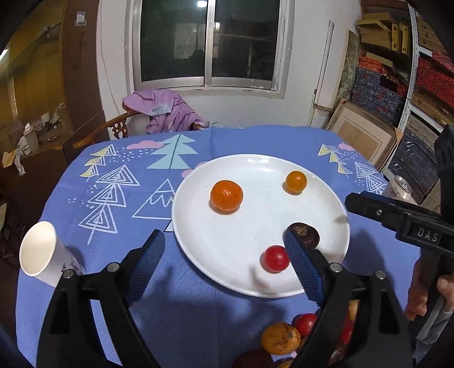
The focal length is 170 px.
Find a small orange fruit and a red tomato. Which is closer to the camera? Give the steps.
Small orange fruit: at (226, 196), depth ~ 23.2 cm
Red tomato: at (276, 260), depth ~ 17.0 cm
Comparison: 17.0 < 23.2
Closer to the camera: red tomato
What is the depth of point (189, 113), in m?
0.808
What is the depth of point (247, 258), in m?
0.200
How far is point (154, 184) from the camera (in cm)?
29.7
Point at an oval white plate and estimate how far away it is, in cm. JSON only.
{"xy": [226, 247], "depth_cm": 21.1}
